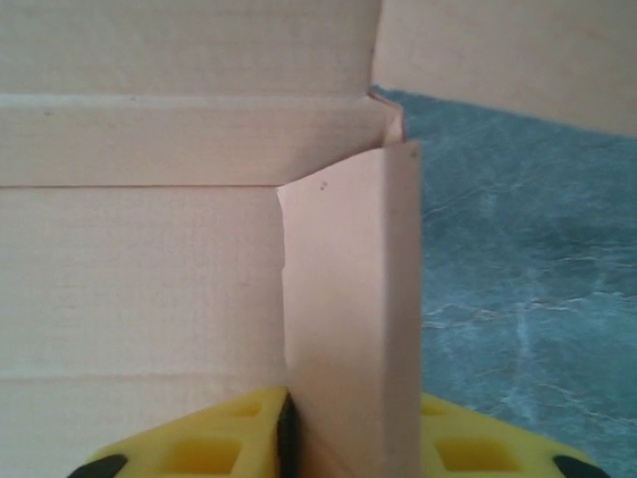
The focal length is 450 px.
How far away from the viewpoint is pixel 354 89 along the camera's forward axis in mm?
64

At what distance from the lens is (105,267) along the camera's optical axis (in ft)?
0.333

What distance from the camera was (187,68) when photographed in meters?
0.064

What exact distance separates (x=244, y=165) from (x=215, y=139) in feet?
0.039

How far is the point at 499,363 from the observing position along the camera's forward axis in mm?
199

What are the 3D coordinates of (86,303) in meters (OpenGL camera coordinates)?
(-0.052, -0.015, -0.102)

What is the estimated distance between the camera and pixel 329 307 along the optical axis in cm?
6.8

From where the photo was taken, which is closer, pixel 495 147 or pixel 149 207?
pixel 149 207

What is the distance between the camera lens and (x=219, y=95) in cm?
6.6

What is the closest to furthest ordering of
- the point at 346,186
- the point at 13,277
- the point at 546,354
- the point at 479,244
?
the point at 346,186, the point at 13,277, the point at 546,354, the point at 479,244

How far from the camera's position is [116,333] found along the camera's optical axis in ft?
0.332

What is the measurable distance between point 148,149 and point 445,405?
7.1 cm

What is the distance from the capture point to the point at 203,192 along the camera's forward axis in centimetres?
10.2

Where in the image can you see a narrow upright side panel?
(351, 346)

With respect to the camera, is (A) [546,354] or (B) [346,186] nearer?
(B) [346,186]

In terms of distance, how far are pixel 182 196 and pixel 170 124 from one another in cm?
3.2

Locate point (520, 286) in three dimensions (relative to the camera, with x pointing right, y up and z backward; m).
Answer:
(0.095, -0.022, -0.203)

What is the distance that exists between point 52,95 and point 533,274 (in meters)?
0.196
